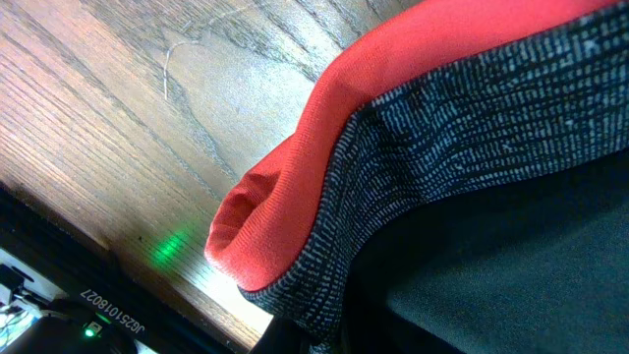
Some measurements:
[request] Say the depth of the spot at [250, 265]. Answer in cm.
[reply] 7.4 centimetres.
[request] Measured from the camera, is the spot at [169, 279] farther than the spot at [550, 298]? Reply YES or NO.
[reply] YES.
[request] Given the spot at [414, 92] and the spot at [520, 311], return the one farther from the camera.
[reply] The spot at [520, 311].
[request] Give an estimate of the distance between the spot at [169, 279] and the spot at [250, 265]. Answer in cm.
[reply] 16.4 centimetres.
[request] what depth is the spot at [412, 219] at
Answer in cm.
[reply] 11.4 centimetres.
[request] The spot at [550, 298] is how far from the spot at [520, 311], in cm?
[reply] 1.1 centimetres.
